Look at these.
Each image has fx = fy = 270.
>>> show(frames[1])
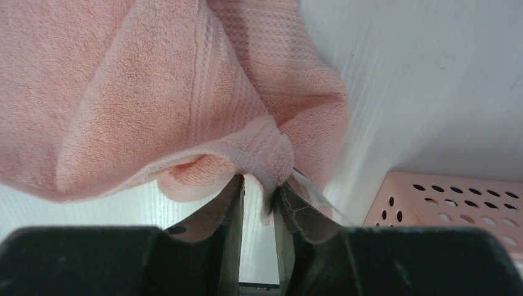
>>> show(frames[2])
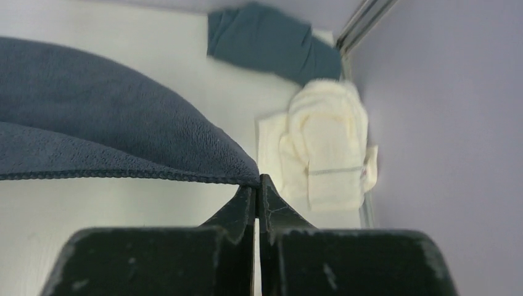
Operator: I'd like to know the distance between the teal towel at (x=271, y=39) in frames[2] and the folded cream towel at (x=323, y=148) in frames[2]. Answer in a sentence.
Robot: The 3D distance between the teal towel at (x=271, y=39) in frames[2] and the folded cream towel at (x=323, y=148) in frames[2] comes to 0.212m.
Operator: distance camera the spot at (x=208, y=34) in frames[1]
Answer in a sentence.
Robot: Measured from the camera, the spot at (x=208, y=34) in frames[1] is 0.140m away.
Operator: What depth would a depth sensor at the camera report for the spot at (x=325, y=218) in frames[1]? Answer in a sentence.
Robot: Looking through the camera, the spot at (x=325, y=218) in frames[1] is about 0.086m away.
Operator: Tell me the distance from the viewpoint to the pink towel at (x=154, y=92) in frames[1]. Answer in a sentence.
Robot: The camera sees the pink towel at (x=154, y=92) in frames[1] at a depth of 0.157m.
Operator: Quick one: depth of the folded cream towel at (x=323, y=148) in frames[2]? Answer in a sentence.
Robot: Measured from the camera, the folded cream towel at (x=323, y=148) in frames[2] is 0.463m away.
